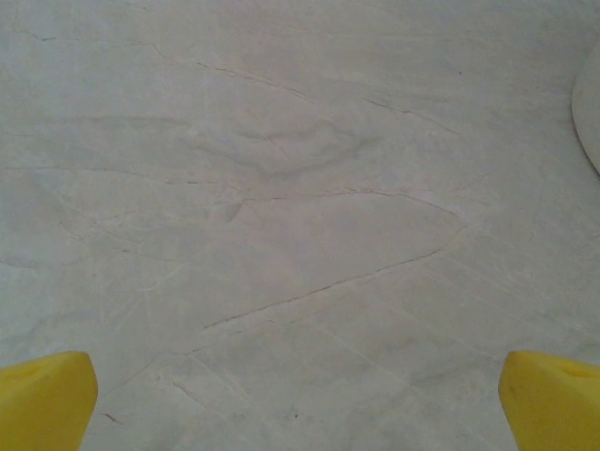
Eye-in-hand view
The range from the camera to the point at (210, 303) is 15.2 centimetres.
Between the point at (99, 55) and the point at (555, 330), the one that comes first in depth is the point at (555, 330).
Out of the point at (573, 64) and the point at (417, 225), the one further from the camera is the point at (573, 64).
